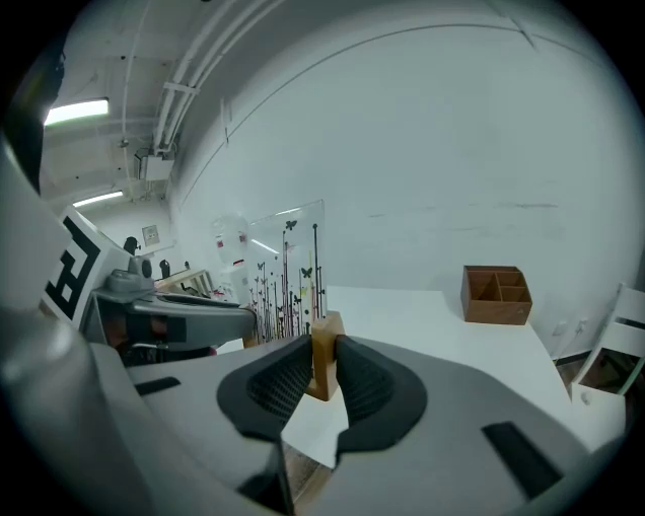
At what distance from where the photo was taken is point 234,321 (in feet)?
0.377

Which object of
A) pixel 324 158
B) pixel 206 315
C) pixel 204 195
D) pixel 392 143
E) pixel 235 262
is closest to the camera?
pixel 206 315

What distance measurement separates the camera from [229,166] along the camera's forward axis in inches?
50.67

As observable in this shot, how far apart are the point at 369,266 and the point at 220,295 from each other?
178.0 cm

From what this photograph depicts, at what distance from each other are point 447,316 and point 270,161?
1.335 metres

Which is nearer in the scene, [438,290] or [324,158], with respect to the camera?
[438,290]

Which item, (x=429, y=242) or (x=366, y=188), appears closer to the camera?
(x=429, y=242)

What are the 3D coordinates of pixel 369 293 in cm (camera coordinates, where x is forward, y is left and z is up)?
(63.2, -20.2, -15.2)

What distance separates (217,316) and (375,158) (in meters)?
0.841

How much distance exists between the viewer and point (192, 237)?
261.1 centimetres

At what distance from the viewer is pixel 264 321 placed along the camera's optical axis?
0.129 meters

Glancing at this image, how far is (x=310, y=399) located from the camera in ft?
0.837

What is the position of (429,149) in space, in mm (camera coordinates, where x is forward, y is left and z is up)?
(514, -473, 484)

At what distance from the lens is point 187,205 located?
2392 mm

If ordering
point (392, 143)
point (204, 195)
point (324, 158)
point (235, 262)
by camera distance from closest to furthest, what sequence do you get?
point (392, 143), point (324, 158), point (235, 262), point (204, 195)

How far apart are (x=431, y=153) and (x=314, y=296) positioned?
802 mm

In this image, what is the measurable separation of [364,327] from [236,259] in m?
1.319

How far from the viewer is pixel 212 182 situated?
1.563 metres

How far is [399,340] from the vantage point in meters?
0.362

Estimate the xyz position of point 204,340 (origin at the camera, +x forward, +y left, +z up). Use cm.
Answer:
(9.3, 9.2, -6.3)

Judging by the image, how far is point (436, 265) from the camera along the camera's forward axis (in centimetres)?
64.2

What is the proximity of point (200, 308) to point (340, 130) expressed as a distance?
0.960 meters

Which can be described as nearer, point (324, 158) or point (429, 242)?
point (429, 242)
